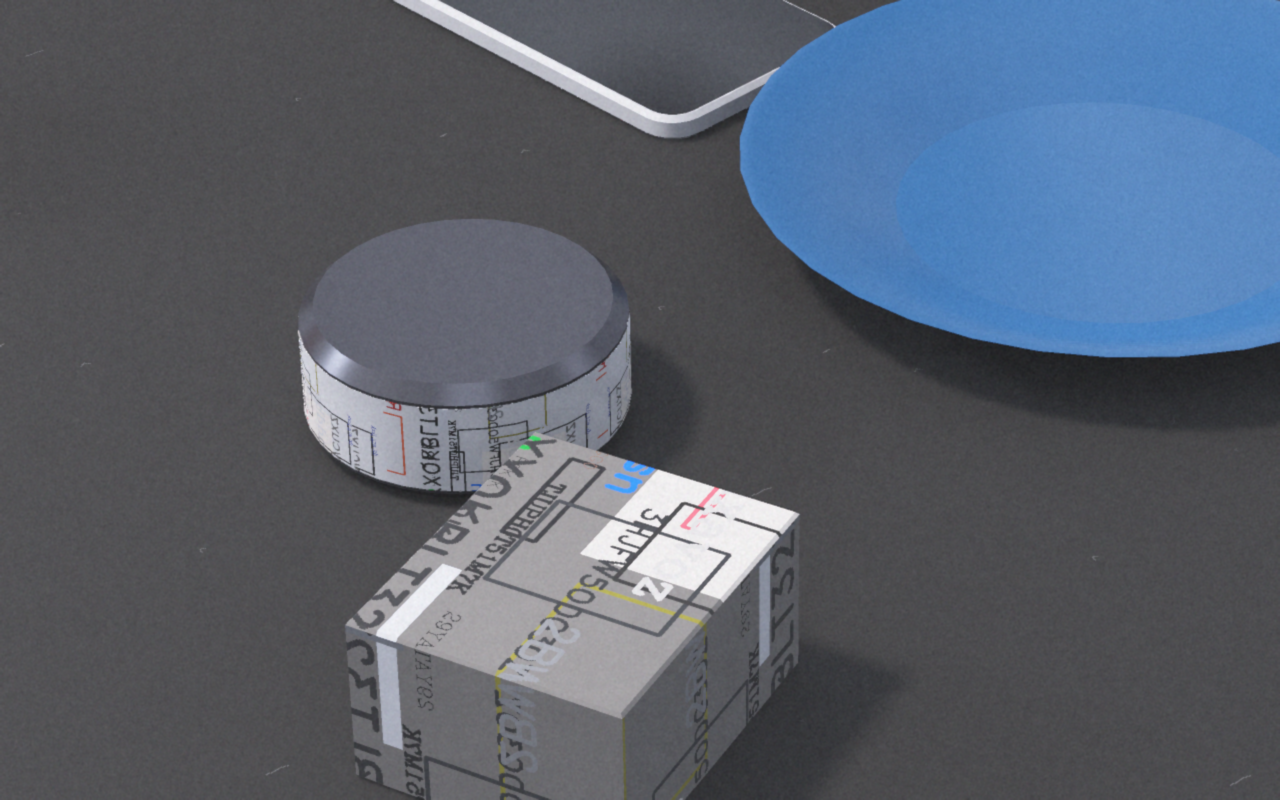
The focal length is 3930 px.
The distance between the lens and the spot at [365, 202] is 1.112 meters.
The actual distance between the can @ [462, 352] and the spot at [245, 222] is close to 0.141 meters.
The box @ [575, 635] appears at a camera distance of 0.874 meters.
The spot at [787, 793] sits 0.898 meters from the camera.
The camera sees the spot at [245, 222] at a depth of 1.104 meters.
